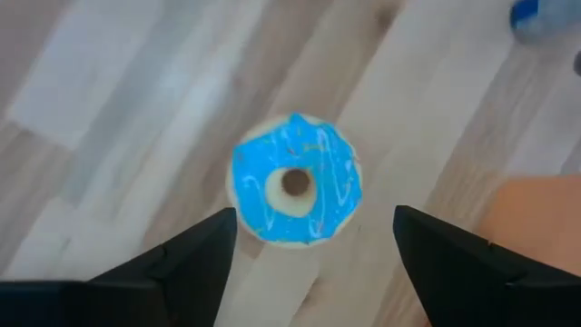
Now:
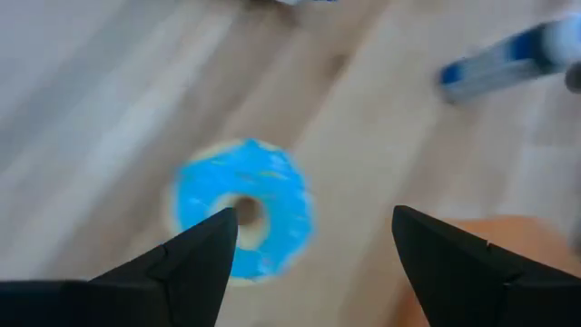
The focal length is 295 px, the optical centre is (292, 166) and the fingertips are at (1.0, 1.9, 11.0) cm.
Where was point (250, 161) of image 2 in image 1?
[295, 137]
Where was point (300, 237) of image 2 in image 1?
[349, 205]
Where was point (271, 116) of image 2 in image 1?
[316, 86]
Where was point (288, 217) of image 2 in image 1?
[335, 187]
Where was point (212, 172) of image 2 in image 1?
[261, 150]
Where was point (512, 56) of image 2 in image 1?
out of view
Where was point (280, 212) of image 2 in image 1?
[328, 182]
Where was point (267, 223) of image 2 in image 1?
[315, 193]
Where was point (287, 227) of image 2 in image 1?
[335, 195]
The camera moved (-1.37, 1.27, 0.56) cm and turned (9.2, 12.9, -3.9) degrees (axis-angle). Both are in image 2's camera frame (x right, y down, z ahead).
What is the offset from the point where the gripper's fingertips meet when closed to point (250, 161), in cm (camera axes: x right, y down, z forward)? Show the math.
Match in image 1: (295, 137)
Lens distortion: small
Corrected for the turn = (295, 137) rotated by (-9.2, -12.9, 3.9) degrees = (228, 182)
Disparity in x = 228 - 250 = -22 px
Pixels from centre = 228 - 292 = -64 px
Depth = (focal length × move right - pixels from centre × move ahead) / disparity = (295 × (-1.37) - (-64) × 0.56) / (-22) = (-404.15 - (-35.84)) / (-22) = -368.31 / (-22) = 16.7 cm
Right of the camera = (x - centre x) × depth / focal length = (250 - 292) × 16.7 / 295 = -2.4 cm
Down from the camera = (y - centre y) × depth / focal length = (161 - 166) × 16.7 / 295 = -0.3 cm
From the fingertips = (right, down, depth) - fingertips = (-2.4, -0.3, 16.7) - (1.0, 1.9, 11.0) = (-3.4, -2.2, 5.7) cm
If I closed now, would that point be between the fingertips? no
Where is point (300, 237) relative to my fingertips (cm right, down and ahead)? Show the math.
Match in image 1: (349, 205)
Lens distortion: small
Corrected for the turn = (349, 205) rotated by (-9.2, -12.9, 3.9) degrees = (278, 255)
Disparity in x = 278 - 300 = -22 px
Pixels from centre = 278 - 292 = -14 px
Depth = (focal length × move right - pixels from centre × move ahead) / disparity = (295 × (-1.37) - (-14) × 0.56) / (-22) = (-404.15 - (-7.84)) / (-22) = -396.31 / (-22) = 18.0 cm
Right of the camera = (x - centre x) × depth / focal length = (300 - 292) × 18.0 / 295 = 0.5 cm
Down from the camera = (y - centre y) × depth / focal length = (237 - 166) × 18.0 / 295 = 4.3 cm
From the fingertips = (right, down, depth) - fingertips = (0.5, 4.3, 18.0) - (1.0, 1.9, 11.0) = (-0.5, 2.4, 7.0) cm
If I closed now, would that point be between the fingertips? no
